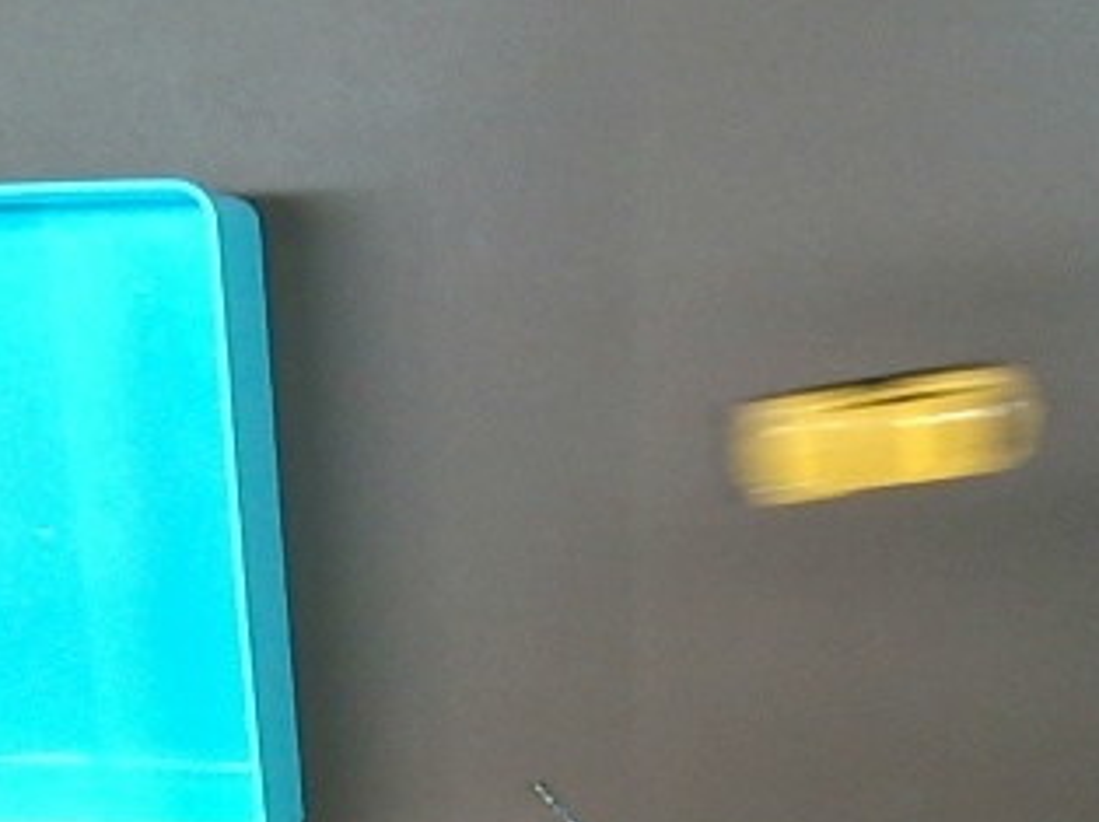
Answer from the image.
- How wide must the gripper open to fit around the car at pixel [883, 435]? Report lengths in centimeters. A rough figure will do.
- A gripper closing on the car at pixel [883, 435] needs an opening of about 4 centimeters.
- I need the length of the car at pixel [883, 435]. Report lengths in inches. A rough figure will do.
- End to end, the car at pixel [883, 435] spans about 5 inches.
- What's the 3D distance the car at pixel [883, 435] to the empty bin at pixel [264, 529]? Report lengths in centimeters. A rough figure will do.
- Straight-line distance, the car at pixel [883, 435] to the empty bin at pixel [264, 529]: 25 centimeters.
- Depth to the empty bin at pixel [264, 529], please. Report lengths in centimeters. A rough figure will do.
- Relative to the camera, the empty bin at pixel [264, 529] sits at a depth of 54 centimeters.
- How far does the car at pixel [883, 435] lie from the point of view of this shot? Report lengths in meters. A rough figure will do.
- The car at pixel [883, 435] sits 0.55 meters from the camera.
